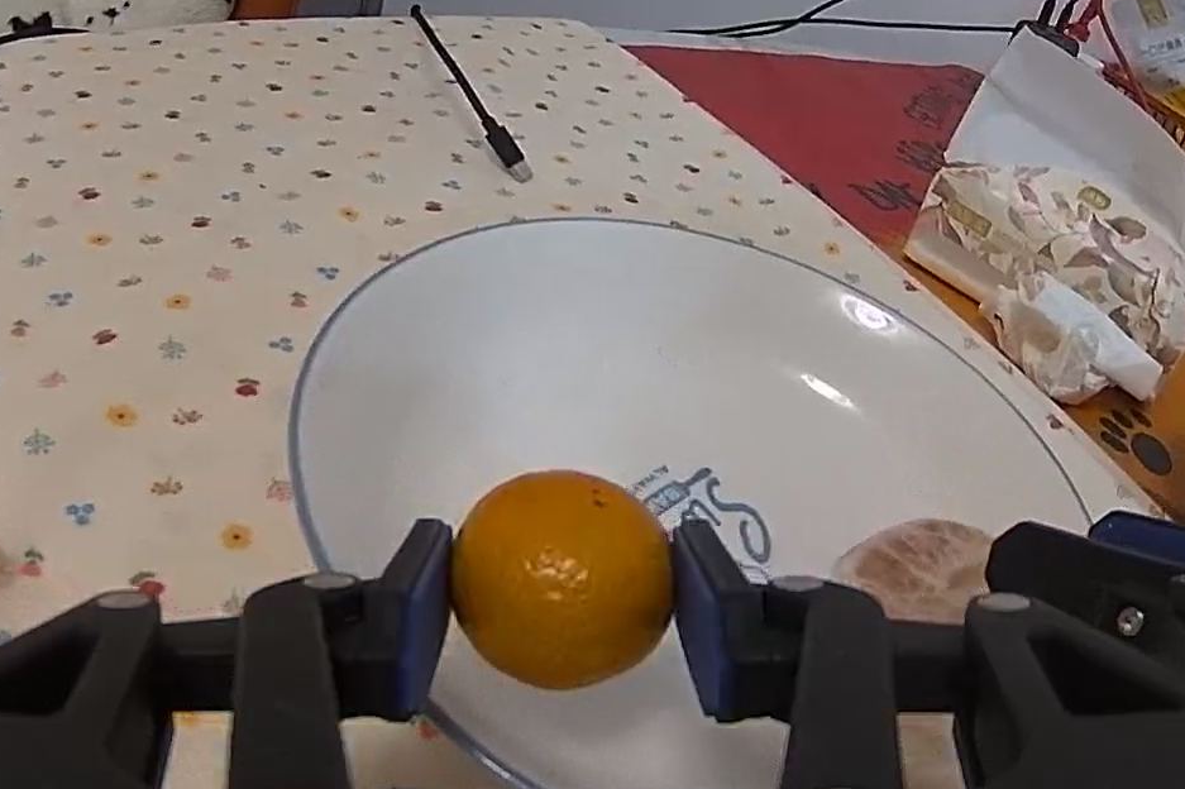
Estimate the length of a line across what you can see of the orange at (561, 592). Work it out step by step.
Physical span ≈ 3.4 cm
Edge pixels: (551, 471), (570, 689)
Apparent span = √((570 − 551)² + (689 − 471)²) = 219 px
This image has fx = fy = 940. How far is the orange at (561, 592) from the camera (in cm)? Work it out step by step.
Depth = focal length × physical span / apparent span = 940 × 3.4 / 219 = 14.6 cm
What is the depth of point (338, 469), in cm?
18.9
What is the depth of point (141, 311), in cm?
25.9
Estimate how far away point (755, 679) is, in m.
0.104
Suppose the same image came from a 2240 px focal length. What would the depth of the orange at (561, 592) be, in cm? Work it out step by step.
Depth = focal length × physical span / apparent span = 2240 × 3.4 / 219 = 34.8 cm
